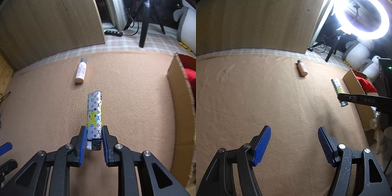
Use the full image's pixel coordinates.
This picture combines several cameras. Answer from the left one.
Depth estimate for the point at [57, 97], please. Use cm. 21.2 centimeters.
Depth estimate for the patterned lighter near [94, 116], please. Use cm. 11.1 centimeters.
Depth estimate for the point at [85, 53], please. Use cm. 26.9 centimeters.
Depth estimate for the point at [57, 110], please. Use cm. 19.5 centimeters.
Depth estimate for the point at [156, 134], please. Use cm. 12.5 centimeters.
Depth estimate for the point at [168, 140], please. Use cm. 11.3 centimeters.
